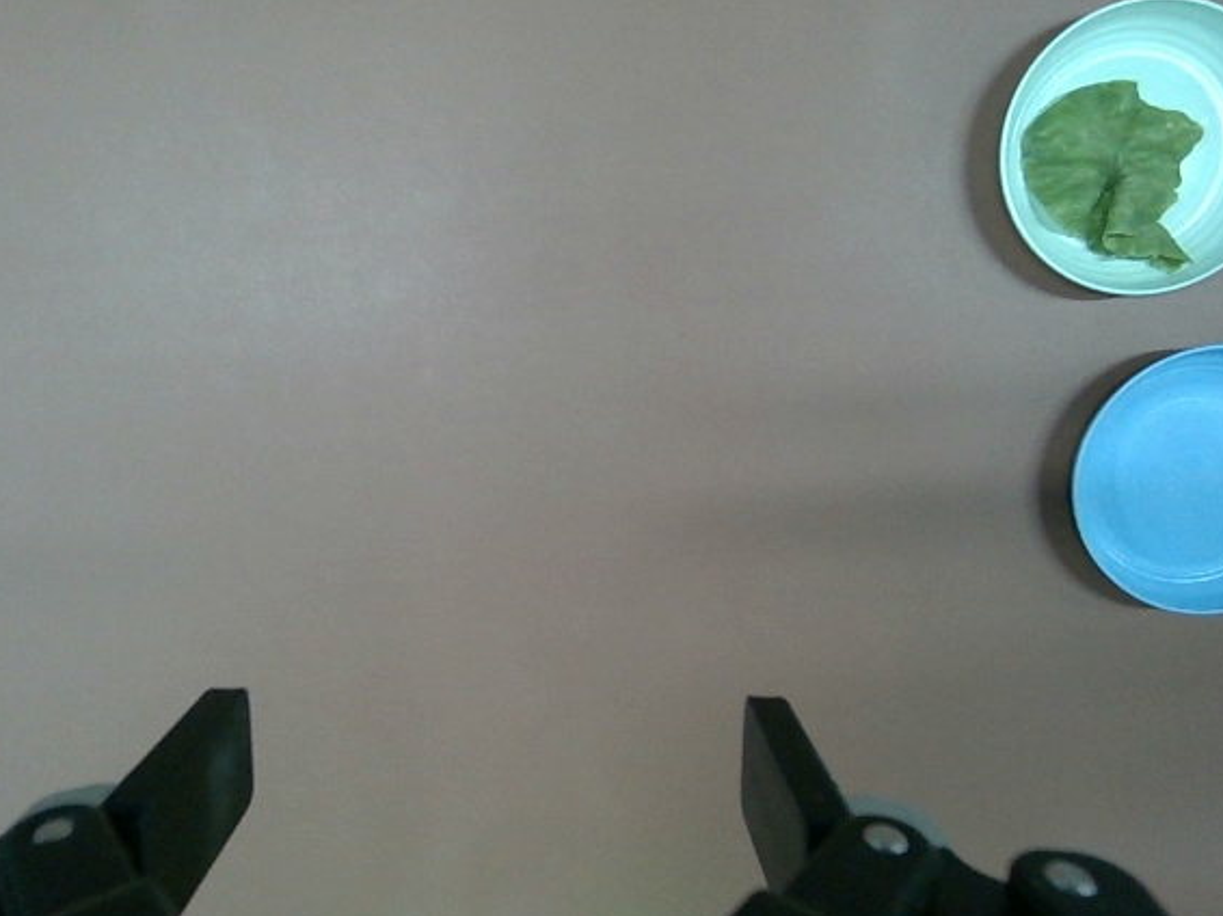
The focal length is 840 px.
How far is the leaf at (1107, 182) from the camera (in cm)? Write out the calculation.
True span ~ 11.8 cm
Edge pixels: (1100, 253), (1118, 81)
Span in the image = sqrt((1118 - 1100)**2 + (253 - 81)**2) = 173 px
Depth = focal length * true span / span in the image = 840 * 11.8 / 173 = 57.3 cm
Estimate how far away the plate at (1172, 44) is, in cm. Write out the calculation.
True span ~ 19.5 cm
Edge pixels: (1118, 3), (1118, 292)
Span in the image = 292 - 3 = 289 px
Depth = focal length * true span / span in the image = 840 * 19.5 / 289 = 56.7 cm
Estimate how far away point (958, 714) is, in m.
0.65
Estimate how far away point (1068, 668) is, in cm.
64.3
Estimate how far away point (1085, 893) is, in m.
0.09
